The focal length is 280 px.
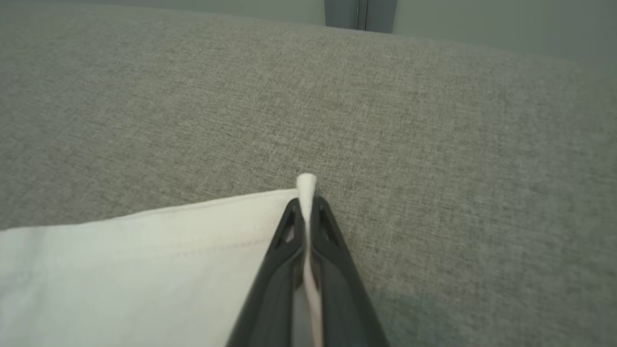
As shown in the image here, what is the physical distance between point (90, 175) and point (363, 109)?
108 millimetres

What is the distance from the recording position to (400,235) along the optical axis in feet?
0.285

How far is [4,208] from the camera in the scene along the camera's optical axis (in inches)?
3.79

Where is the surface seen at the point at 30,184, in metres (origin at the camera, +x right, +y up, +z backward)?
(-0.108, -0.004, -0.101)

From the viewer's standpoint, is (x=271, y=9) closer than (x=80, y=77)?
No

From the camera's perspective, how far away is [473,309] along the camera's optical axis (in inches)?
3.03

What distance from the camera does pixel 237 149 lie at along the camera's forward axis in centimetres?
10.5

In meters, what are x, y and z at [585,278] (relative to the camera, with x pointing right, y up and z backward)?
(0.081, -0.031, -0.081)

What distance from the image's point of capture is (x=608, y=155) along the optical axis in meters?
0.100

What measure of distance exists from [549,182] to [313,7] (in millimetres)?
399

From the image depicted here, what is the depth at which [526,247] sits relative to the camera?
85 millimetres

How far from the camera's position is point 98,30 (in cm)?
15.3

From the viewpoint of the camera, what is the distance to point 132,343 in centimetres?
7.4

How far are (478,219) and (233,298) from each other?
79 mm

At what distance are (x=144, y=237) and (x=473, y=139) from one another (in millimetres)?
120

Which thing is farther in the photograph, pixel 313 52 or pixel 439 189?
pixel 313 52

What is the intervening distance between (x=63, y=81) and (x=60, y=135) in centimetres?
3.8

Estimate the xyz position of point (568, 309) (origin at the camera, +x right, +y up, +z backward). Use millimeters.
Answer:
(73, -38, -77)

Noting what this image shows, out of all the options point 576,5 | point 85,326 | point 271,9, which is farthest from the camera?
point 271,9

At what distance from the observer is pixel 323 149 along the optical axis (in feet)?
0.339

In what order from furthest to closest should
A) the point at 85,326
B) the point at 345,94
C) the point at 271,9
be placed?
the point at 271,9
the point at 345,94
the point at 85,326

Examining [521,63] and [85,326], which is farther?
[521,63]

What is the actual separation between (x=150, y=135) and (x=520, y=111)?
146 millimetres
